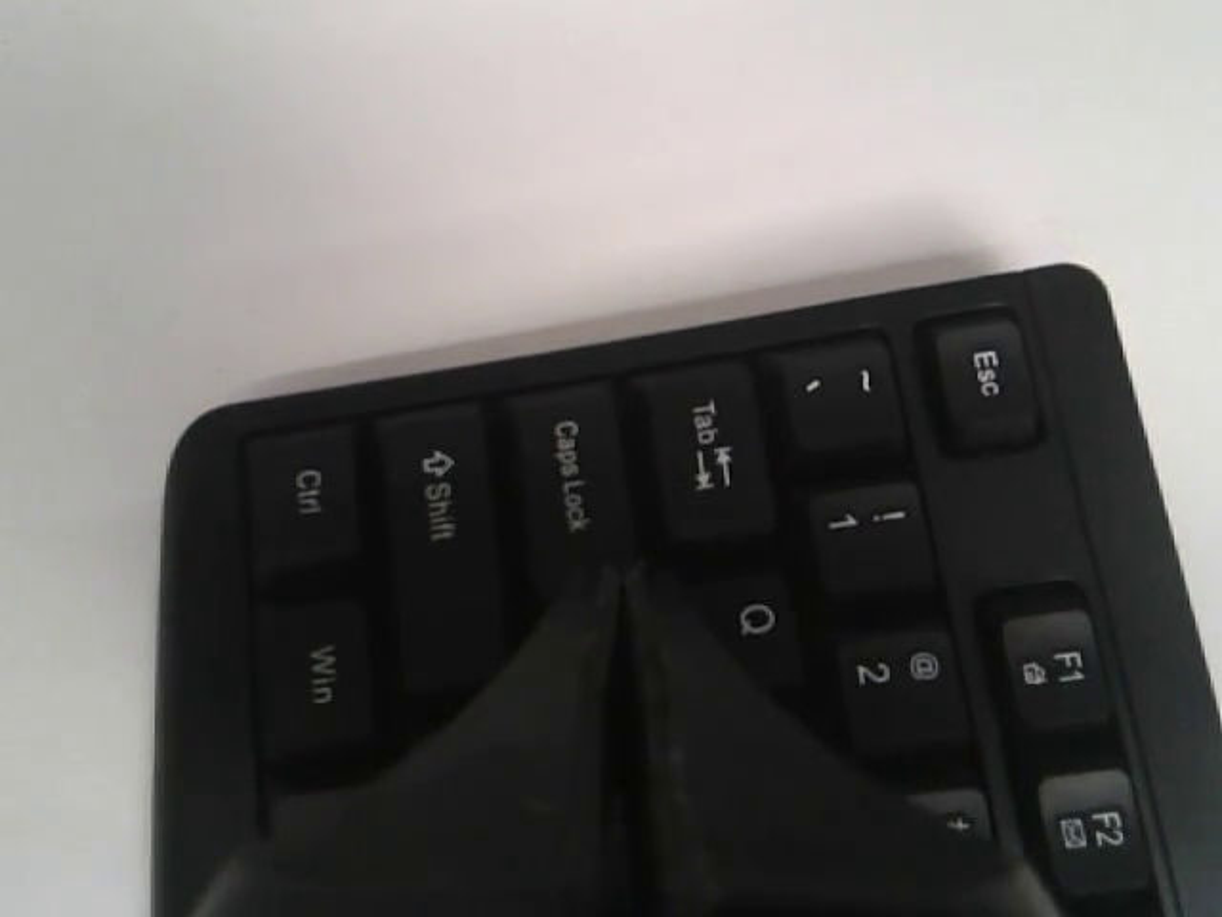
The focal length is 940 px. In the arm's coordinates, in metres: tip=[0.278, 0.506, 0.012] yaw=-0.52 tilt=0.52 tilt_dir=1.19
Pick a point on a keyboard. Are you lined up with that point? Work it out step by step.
Keyboard: at (892, 491)
Going straight down, the gripper lands at: (627, 667)
Error right in the image ≈ 0.035 m
Error up in the image ≈ 0.025 m
Image right, in the arm's axes = (cos(yaw), sin(yaw)) = (cos(-0.52), sin(-0.52)) = (0.868, -0.497)
Image up, in the arm's axes = (-sin(yaw), cos(yaw)) = (0.497, 0.868)
Move = error right × image right + error up × image up = 0.035 × (0.868, -0.497) + 0.025 × (0.497, 0.868) = (0.043, 0.004) m
Target = tip + move = (0.278, 0.506) + (0.043, 0.004) = (0.321, 0.510) m
Length of the move = √(0.043² + 0.004²) = 0.043 m
Lined up (within 0.02 m)? 0.043 ≥ 0.02, so no
